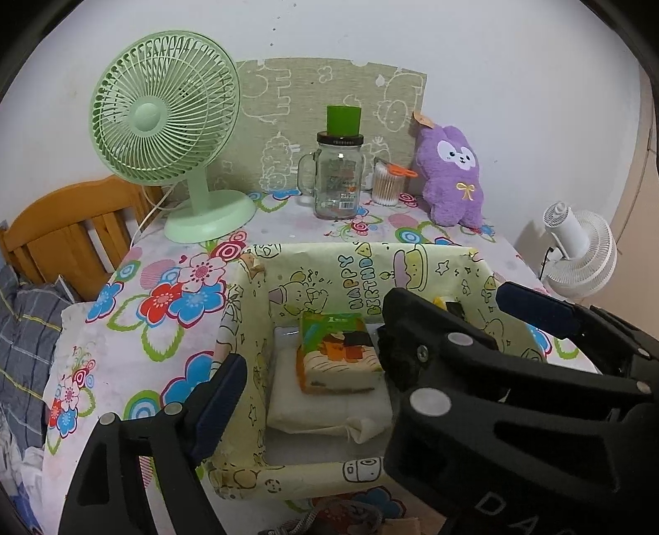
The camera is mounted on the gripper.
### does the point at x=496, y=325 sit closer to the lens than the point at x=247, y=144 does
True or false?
True

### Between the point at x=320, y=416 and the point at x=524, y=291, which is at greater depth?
point at x=320, y=416

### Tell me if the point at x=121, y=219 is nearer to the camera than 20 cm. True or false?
False

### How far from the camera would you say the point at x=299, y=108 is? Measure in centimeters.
41.8

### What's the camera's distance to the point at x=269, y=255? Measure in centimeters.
18.2

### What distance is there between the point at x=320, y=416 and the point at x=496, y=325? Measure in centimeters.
14.5

